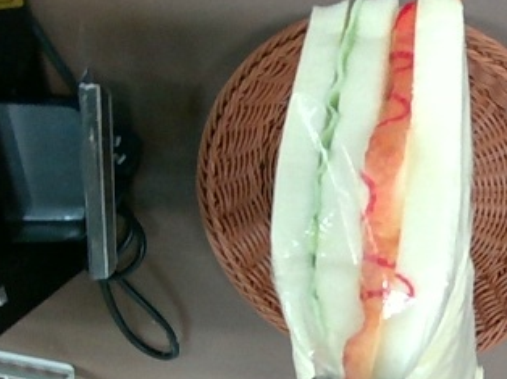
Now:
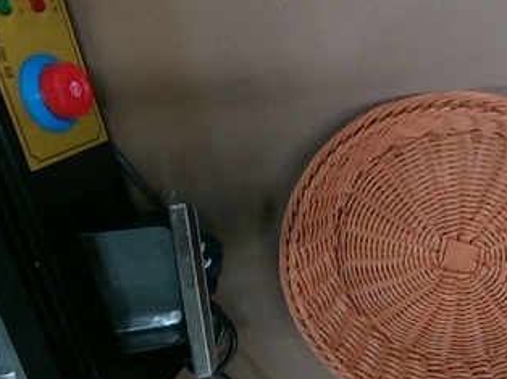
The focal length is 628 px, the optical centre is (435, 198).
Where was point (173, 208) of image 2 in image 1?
[84, 88]
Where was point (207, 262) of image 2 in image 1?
[120, 157]
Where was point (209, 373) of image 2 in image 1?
[105, 275]
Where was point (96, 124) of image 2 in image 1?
out of view
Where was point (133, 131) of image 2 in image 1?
[54, 2]
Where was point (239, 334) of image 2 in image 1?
[149, 242]
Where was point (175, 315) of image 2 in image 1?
[79, 210]
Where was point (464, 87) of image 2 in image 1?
hidden
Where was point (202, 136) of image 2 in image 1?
[132, 20]
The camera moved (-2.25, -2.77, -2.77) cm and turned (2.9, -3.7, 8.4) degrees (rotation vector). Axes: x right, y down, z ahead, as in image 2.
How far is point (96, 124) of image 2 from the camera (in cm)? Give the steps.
In image 1: out of view, so can't triangulate
Depth by eye ≈ 52.4 cm
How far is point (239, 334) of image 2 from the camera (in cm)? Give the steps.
In image 1: (149, 242)
Lens distortion: small
Corrected for the turn = (149, 242) rotated by (-2.9, 3.7, -8.4) degrees = (206, 310)
Shift in x = 206 − 239 = -33 px
Pixels from centre = 206 − 435 = -229 px
Depth = (focal length × move right − pixels from centre × move ahead) / shift = (628 × (-2.25) − (-229) × (-2.77)) / (-33) = (-1413 − 634.33) / (-33) = -2047.33 / (-33) = 62.0 cm
